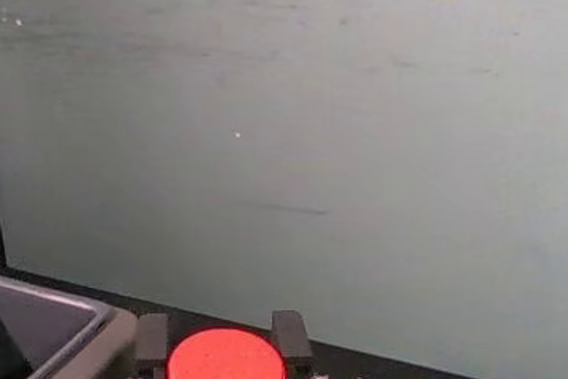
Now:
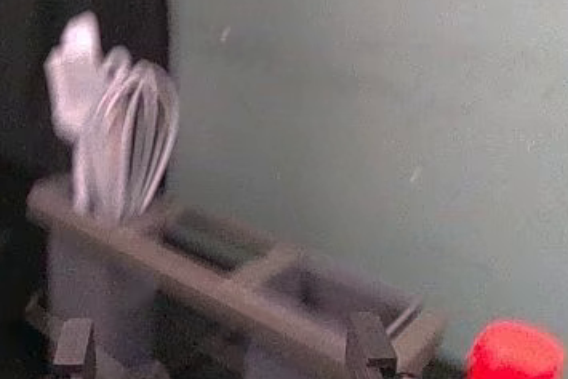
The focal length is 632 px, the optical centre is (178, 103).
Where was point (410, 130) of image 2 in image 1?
[222, 87]
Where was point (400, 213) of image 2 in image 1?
[231, 176]
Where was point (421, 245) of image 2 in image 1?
[258, 205]
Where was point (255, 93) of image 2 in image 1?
[62, 79]
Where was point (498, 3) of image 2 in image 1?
out of view
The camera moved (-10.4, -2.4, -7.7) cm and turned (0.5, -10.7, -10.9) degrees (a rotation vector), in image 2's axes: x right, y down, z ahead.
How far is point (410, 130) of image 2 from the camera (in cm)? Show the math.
Match in image 1: (222, 87)
Lens distortion: small
Corrected for the turn = (222, 87) rotated by (-0.5, 10.7, 10.9) degrees = (345, 112)
Shift in x = 345 - 410 = -65 px
Pixels from centre = 345 - 178 = 167 px
Depth = (focal length * move right - pixels from centre * move ahead) / shift = (632 * (-10.4) - 167 * (-7.7)) / (-65) = (-6572.8 - (-1285.9)) / (-65) = -5286.9 / (-65) = 81.3 cm
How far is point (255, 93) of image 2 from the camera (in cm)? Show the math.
Match in image 1: (62, 79)
Lens distortion: small
Corrected for the turn = (62, 79) rotated by (-0.5, 10.7, 10.9) degrees = (187, 75)
Shift in x = 187 - 255 = -68 px
Pixels from centre = 187 - 178 = 9 px
Depth = (focal length * move right - pixels from centre * move ahead) / shift = (632 * (-10.4) - 9 * (-7.7)) / (-68) = (-6572.8 - (-69.3)) / (-68) = -6503.5 / (-68) = 95.6 cm
